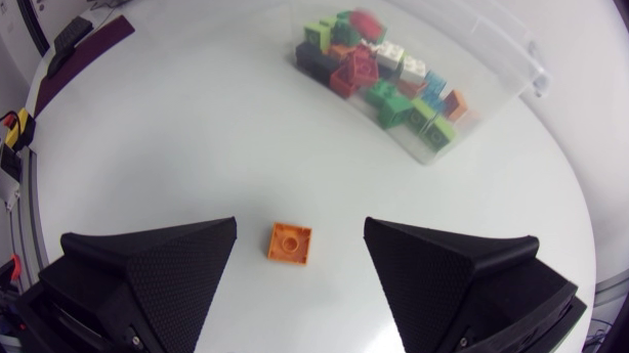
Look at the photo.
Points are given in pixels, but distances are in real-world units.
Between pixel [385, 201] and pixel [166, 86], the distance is 326 mm.
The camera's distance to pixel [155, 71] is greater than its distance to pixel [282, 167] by 49 mm.
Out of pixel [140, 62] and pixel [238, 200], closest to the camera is pixel [238, 200].
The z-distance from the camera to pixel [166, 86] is 268 mm.
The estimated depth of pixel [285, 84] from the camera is 284 mm.
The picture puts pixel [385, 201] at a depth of 229 mm.
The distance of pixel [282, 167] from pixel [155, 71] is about 277 mm.
